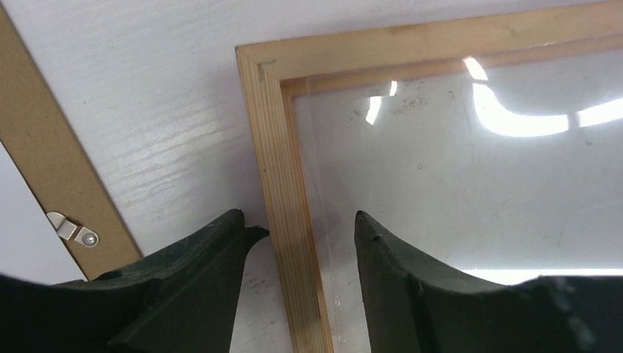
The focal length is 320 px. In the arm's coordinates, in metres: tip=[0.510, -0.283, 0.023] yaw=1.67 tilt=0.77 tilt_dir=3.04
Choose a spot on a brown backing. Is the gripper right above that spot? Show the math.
Brown backing: pixel (37, 137)
Where the gripper would land: (298, 216)
Offset right in the image ~ -0.108 m
Offset up in the image ~ 0.037 m
Image right, in the arm's axes = (cos(yaw), sin(yaw)) = (cos(1.67), sin(1.67)) = (-0.099, 0.995)
Image up, in the arm's axes = (-sin(yaw), cos(yaw)) = (-0.995, -0.099)
Move = offset right * image right + offset up * image up = -0.108 * (-0.099, 0.995) + 0.037 * (-0.995, -0.099) = (-0.026, -0.111) m
Target = tip + move = (0.510, -0.283) + (-0.026, -0.111) = (0.484, -0.394) m
Distance to move = sqrt((-0.026)**2 + (-0.111)**2) = 0.114 m
Lined up (within 0.02 m)? 0.114 >= 0.02, so no
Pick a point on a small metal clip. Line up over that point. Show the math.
Small metal clip: pixel (70, 231)
Where the gripper would land: (298, 216)
Offset right in the image ~ -0.100 m
Offset up in the image ~ -0.003 m
Image right, in the arm's axes = (cos(yaw), sin(yaw)) = (cos(1.67), sin(1.67)) = (-0.099, 0.995)
Image up, in the arm's axes = (-sin(yaw), cos(yaw)) = (-0.995, -0.099)
Move = offset right * image right + offset up * image up = -0.100 * (-0.099, 0.995) + (-0.003) * (-0.995, -0.099) = (0.013, -0.099) m
Target = tip + move = (0.510, -0.283) + (0.013, -0.099) = (0.523, -0.382) m
Distance to move = sqrt(0.013**2 + (-0.099)**2) = 0.100 m
Lined up to begin with (within 0.02 m)? 0.100 >= 0.02, so no
